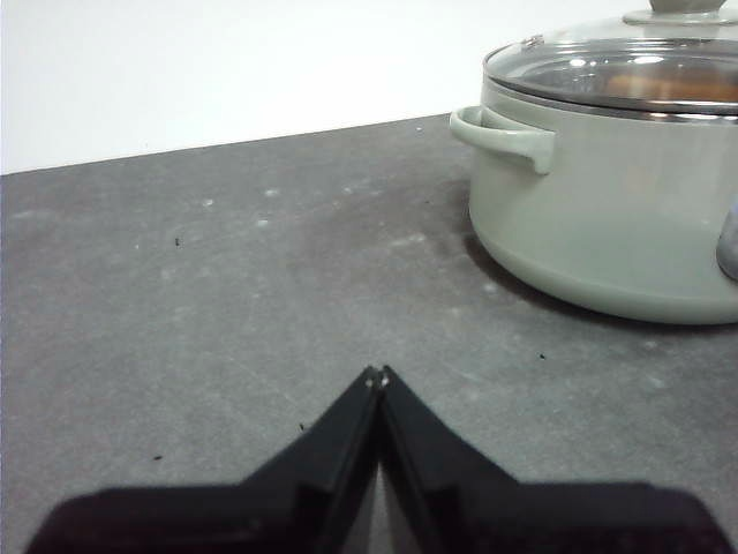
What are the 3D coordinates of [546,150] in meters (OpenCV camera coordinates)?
(0.093, -0.070, 0.290)

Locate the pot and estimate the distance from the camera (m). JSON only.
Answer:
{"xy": [612, 196], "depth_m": 0.279}

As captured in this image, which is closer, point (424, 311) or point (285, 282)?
point (424, 311)

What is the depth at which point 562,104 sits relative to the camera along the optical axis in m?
0.28

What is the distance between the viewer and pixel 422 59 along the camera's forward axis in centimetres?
73.4

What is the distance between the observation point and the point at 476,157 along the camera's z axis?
1.186ft

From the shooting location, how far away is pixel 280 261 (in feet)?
1.39

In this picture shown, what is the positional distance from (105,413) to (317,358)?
0.393ft

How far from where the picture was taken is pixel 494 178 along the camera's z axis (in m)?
0.34

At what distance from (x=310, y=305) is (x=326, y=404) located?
97mm

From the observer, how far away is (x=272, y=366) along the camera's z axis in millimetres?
315

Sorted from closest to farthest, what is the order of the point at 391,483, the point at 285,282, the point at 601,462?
the point at 391,483 < the point at 601,462 < the point at 285,282

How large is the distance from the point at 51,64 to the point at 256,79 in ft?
0.76

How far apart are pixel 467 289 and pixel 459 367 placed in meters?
0.08

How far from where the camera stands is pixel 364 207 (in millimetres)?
504

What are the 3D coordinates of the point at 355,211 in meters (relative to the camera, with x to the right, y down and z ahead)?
(-0.021, -0.063, 0.497)

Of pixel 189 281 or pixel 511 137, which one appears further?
pixel 189 281

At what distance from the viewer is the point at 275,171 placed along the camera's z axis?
0.60 meters
